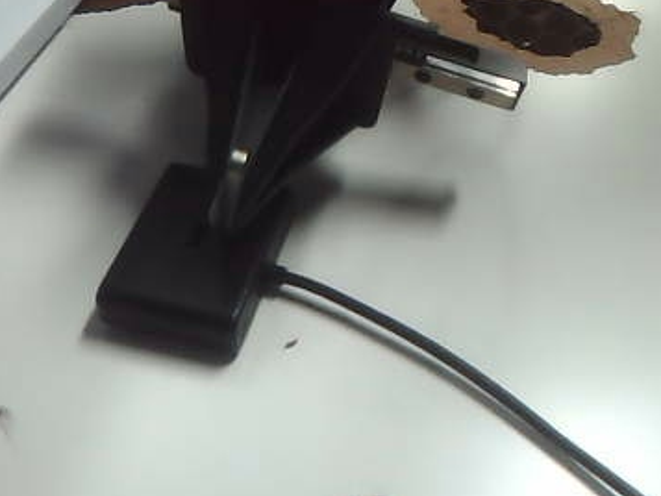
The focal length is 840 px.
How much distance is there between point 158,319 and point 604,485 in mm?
156

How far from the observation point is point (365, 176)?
0.346 m

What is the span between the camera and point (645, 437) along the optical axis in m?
0.271

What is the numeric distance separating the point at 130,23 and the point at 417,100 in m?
0.142

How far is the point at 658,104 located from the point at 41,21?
27.7 cm

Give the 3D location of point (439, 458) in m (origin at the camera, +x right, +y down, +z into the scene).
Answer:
(0.036, 0.069, 0.269)

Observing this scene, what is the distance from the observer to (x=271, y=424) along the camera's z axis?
0.911ft

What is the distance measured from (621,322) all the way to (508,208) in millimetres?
65

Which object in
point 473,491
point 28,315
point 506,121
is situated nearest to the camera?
point 473,491

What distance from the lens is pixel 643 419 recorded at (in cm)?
27.6

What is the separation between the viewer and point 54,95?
0.379 meters

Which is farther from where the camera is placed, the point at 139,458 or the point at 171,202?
the point at 171,202

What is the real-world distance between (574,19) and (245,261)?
0.221m

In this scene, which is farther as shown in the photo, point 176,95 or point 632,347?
point 176,95

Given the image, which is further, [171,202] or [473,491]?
[171,202]

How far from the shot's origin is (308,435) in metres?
0.275

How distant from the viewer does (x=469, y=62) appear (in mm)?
310

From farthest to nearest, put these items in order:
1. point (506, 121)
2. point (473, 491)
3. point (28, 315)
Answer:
1. point (506, 121)
2. point (28, 315)
3. point (473, 491)

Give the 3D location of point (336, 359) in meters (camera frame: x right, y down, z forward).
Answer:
(0.002, 0.039, 0.292)

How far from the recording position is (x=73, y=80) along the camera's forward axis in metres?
0.385

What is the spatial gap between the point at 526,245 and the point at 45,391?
0.184m

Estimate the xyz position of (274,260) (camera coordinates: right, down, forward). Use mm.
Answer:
(-21, 5, 312)

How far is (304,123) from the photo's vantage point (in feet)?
0.926
